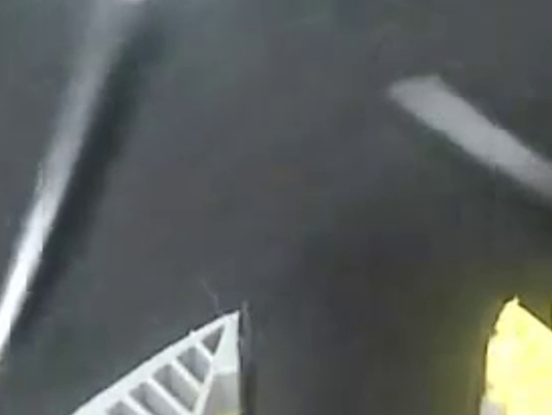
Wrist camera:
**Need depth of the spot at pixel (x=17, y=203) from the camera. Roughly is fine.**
roughly 15cm

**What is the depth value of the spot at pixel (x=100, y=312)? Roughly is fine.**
roughly 15cm

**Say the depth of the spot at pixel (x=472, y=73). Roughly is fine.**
roughly 14cm

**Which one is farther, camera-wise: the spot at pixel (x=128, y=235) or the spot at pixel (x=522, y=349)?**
the spot at pixel (x=128, y=235)

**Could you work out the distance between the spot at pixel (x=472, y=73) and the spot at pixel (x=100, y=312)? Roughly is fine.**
roughly 7cm

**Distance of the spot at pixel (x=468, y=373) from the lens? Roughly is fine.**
roughly 15cm

